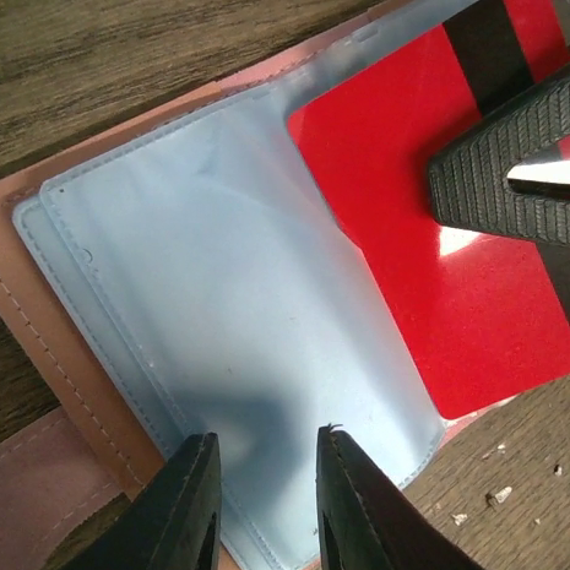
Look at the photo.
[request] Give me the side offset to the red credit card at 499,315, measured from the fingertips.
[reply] 5.3 centimeters to the right.
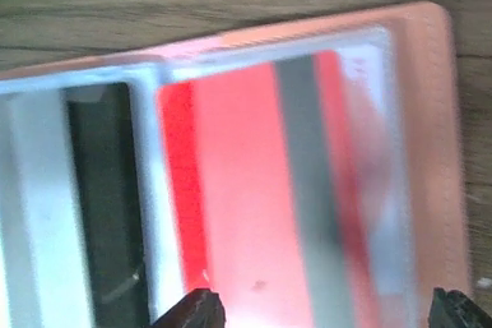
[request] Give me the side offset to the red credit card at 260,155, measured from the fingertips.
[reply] 1.7 centimeters to the left.
